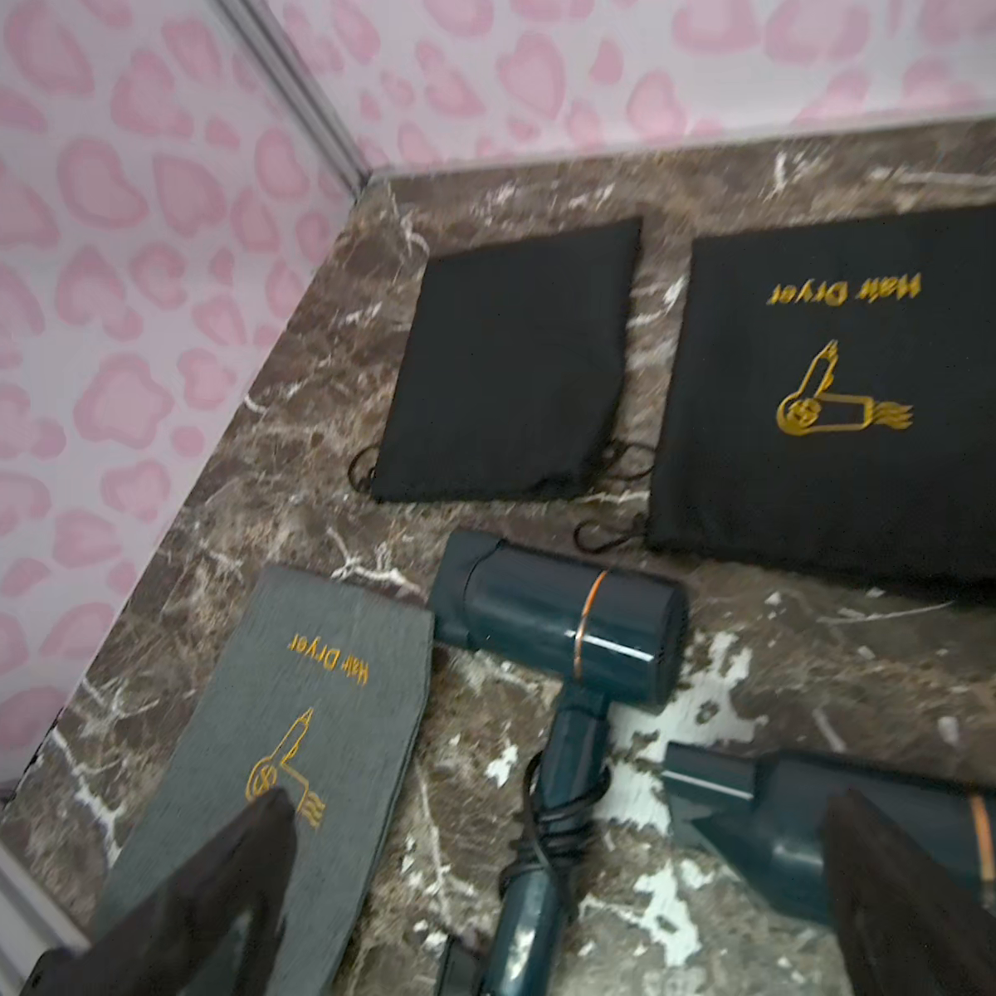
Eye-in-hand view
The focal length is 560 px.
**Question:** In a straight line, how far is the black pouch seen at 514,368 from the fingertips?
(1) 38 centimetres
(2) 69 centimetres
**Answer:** (1)

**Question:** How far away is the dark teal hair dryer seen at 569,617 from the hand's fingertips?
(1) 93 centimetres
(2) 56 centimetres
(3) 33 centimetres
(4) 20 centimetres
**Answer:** (4)

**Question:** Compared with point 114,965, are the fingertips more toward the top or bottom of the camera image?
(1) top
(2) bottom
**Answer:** (1)

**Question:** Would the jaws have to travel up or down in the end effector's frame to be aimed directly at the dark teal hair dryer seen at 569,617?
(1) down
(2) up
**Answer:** (1)

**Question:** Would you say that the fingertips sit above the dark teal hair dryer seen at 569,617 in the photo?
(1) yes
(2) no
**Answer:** (2)

